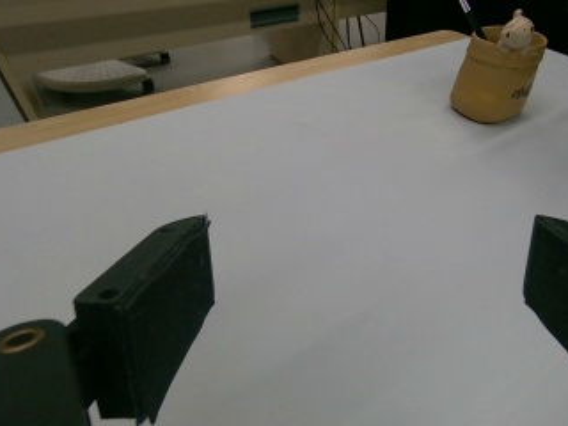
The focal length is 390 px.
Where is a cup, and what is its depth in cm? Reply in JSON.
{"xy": [496, 75], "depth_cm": 37.3}
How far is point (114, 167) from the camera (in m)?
0.33
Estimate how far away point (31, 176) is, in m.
0.32
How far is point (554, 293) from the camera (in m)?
0.09
